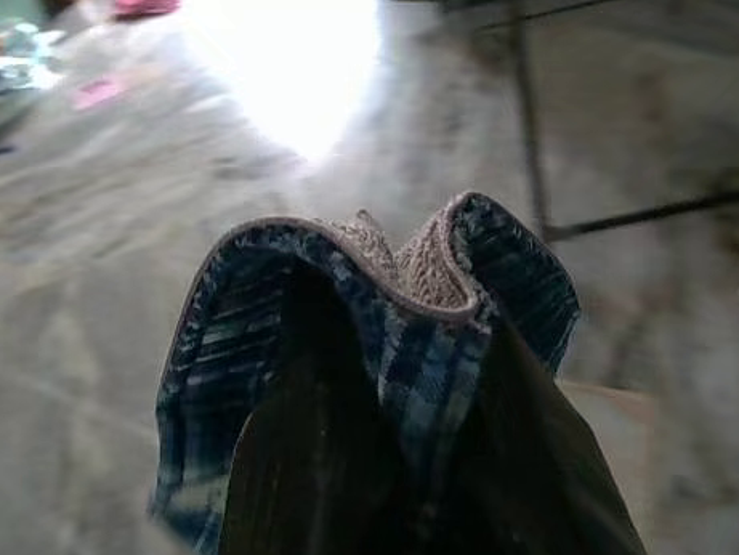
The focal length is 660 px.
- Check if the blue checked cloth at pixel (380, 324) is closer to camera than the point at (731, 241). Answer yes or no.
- yes
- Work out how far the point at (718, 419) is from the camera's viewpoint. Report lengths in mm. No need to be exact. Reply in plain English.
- Somewhere near 800 millimetres.
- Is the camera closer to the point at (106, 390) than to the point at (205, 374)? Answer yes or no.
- no
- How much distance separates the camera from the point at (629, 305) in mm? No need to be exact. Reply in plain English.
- It's 891 millimetres away.
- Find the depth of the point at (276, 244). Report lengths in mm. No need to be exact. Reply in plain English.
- 80 millimetres or so.
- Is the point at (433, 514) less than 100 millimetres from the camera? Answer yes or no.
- yes
